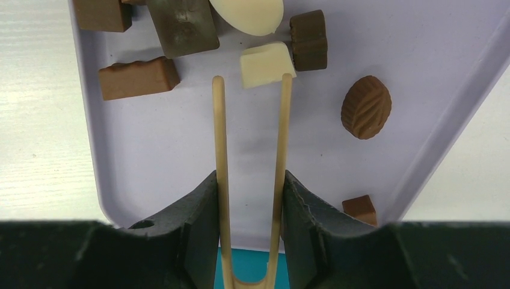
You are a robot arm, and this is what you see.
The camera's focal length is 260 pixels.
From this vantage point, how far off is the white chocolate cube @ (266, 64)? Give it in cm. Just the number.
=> 12.2
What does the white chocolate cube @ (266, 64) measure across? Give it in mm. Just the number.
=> 24
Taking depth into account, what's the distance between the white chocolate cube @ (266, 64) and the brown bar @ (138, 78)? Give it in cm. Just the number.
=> 6.3
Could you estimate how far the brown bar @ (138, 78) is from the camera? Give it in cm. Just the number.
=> 12.8
